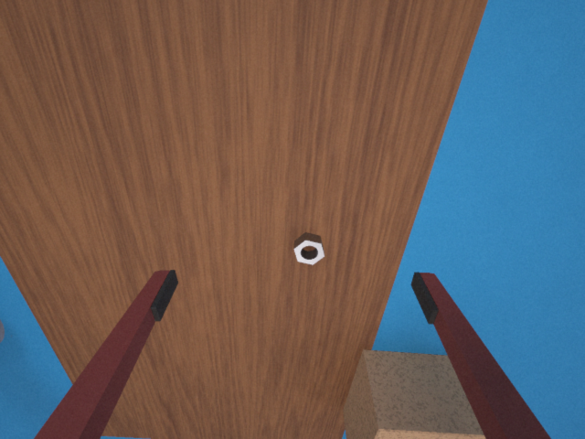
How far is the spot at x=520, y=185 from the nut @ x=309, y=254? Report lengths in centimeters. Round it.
Roughly 12 centimeters in a straight line.
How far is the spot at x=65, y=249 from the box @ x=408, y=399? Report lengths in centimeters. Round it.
Roughly 24 centimeters in a straight line.
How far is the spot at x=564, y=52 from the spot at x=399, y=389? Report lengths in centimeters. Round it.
Roughly 21 centimeters in a straight line.
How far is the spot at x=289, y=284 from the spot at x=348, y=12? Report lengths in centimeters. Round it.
Roughly 15 centimeters in a straight line.
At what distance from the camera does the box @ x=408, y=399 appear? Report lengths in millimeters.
I'd say 204 millimeters.
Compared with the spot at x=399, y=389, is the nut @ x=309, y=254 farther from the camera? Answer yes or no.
no
